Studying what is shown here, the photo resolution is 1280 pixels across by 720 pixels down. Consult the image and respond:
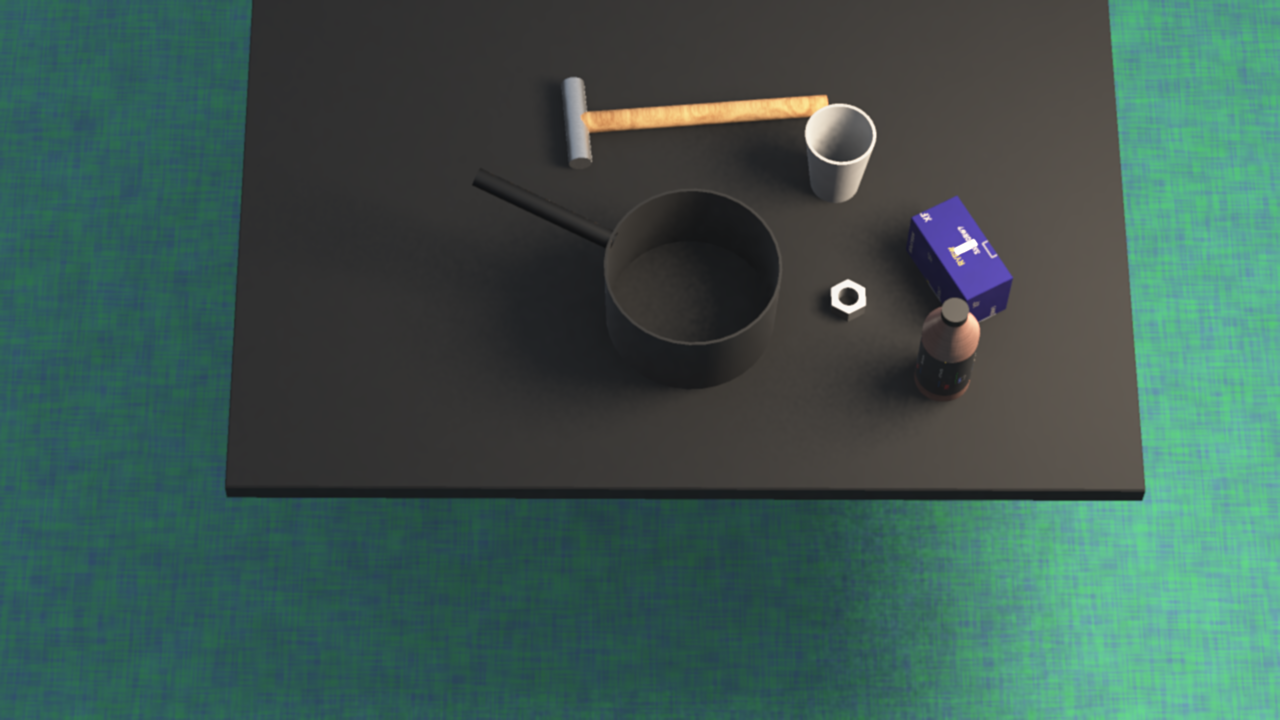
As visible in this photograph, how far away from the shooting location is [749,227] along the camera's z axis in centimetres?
402.1

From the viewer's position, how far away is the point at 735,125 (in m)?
4.176

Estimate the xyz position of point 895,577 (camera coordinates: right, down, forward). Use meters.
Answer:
(0.331, 0.282, 4.572)

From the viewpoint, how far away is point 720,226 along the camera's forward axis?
4057 mm

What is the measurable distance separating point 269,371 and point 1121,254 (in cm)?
99.4

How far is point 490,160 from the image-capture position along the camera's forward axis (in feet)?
13.611

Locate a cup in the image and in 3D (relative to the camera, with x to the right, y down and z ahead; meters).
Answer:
(838, 150), at (0.232, -0.245, 4.132)

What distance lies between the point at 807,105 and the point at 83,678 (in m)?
1.193

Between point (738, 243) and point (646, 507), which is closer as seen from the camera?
point (738, 243)

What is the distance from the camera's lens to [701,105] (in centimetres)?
416.0

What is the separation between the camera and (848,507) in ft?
15.147

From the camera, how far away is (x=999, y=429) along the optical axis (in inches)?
157.36

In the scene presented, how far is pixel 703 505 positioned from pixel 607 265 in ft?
2.349

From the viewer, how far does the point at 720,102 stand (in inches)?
164.04

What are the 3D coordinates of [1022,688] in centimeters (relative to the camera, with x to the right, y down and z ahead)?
(48.8, 41.9, 450.3)

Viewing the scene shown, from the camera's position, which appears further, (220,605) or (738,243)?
(220,605)

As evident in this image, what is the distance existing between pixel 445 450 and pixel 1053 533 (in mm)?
994

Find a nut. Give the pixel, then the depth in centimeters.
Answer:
[847,291], 406.4 centimeters
